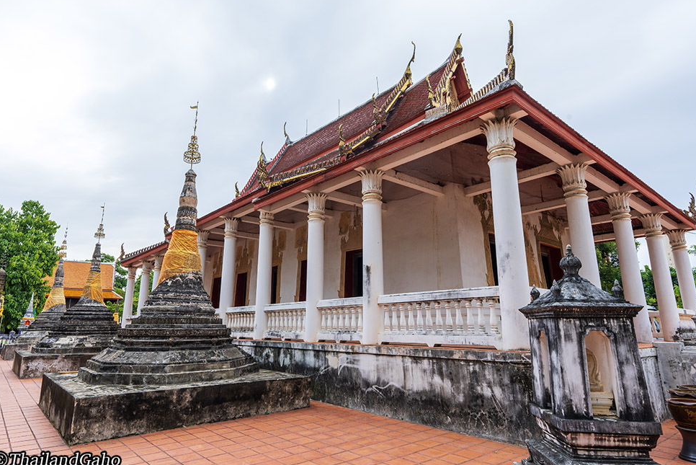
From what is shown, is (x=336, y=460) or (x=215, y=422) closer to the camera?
(x=336, y=460)

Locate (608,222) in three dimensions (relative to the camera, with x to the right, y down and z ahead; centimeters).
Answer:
(656, -26, 989)

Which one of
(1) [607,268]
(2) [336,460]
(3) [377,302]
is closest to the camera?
(2) [336,460]

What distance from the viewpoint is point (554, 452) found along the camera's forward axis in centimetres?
243

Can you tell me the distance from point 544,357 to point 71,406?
436 centimetres

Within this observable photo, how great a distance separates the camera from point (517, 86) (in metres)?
4.48

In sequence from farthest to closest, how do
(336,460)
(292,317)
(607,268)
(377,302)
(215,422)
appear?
1. (607,268)
2. (292,317)
3. (377,302)
4. (215,422)
5. (336,460)

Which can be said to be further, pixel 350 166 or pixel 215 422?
pixel 350 166

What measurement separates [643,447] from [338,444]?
2.64 m

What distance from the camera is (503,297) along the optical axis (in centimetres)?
436

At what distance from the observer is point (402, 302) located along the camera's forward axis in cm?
555

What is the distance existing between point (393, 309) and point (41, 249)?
19053mm

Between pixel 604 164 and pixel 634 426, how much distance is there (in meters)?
5.02

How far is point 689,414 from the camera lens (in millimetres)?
3534

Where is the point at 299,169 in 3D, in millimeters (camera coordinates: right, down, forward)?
(-943, -1227, 7553)

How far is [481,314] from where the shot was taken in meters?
4.64

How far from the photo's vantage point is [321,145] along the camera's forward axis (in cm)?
1168

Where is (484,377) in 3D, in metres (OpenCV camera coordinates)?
(1.47, 1.56, 4.22)

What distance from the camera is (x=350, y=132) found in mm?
10328

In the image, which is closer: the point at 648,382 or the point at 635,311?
the point at 635,311

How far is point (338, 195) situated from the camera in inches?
303

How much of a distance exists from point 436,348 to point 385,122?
4.92 m

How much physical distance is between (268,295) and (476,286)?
4278 mm
